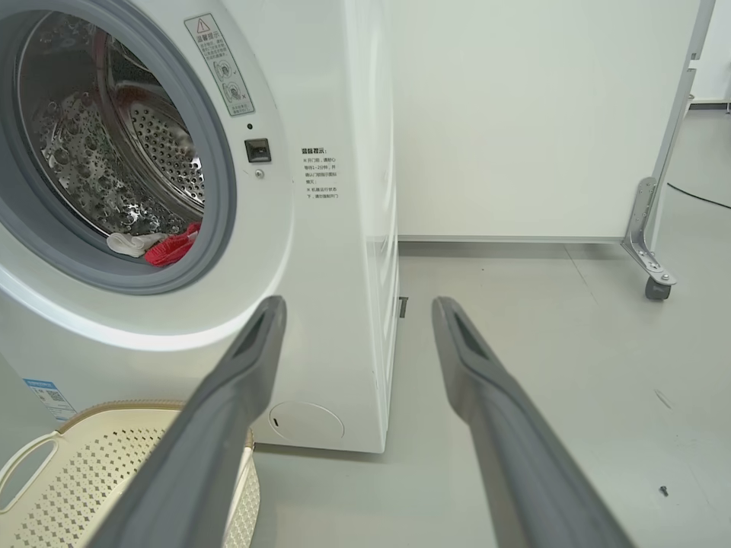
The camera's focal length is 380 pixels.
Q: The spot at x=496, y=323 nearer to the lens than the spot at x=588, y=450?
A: no
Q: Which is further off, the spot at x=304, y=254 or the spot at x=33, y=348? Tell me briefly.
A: The spot at x=33, y=348 is more distant.
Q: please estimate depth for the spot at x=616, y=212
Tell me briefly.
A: It's about 84.6 centimetres away.
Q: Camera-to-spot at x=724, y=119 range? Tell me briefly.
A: About 188.4 centimetres.
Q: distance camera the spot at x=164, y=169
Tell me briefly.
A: 68.1 centimetres from the camera.
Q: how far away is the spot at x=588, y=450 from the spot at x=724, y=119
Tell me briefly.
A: 224.1 centimetres
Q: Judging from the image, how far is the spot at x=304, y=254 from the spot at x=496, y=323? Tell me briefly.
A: They're about 54.1 centimetres apart.
